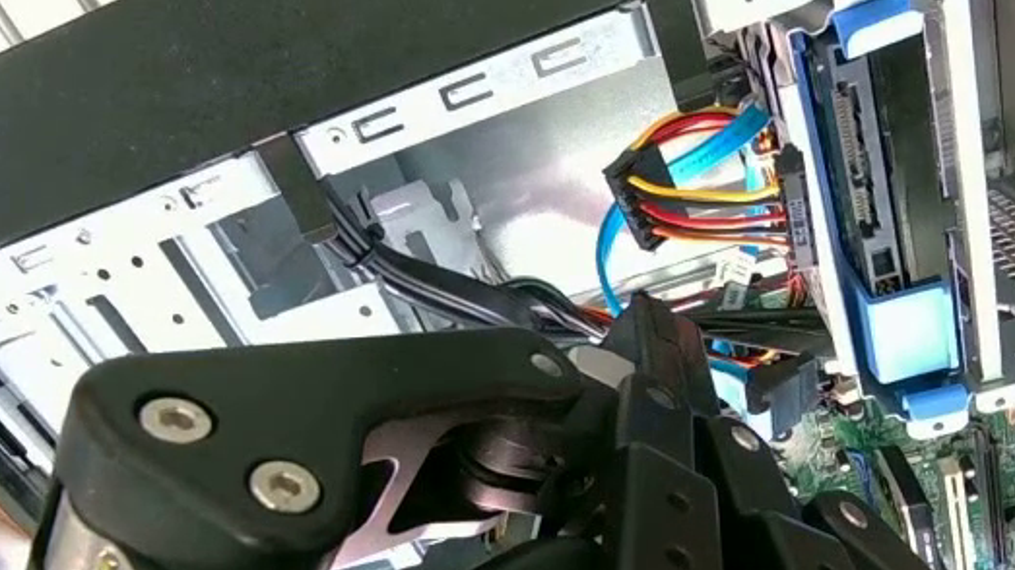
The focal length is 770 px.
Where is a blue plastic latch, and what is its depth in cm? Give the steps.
Pixel: (868, 26)
Endpoints: (870, 0), (888, 45)
Size in pixels = √((888 − 870)² + (45 − 0)²) = 48 px
Real size ≈ 1.0 cm
Depth = focal length × real size / size in pixels = 770 × 1.0 / 48 = 16.0 cm
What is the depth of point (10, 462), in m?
0.230
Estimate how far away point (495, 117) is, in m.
0.336
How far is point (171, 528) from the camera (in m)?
0.069
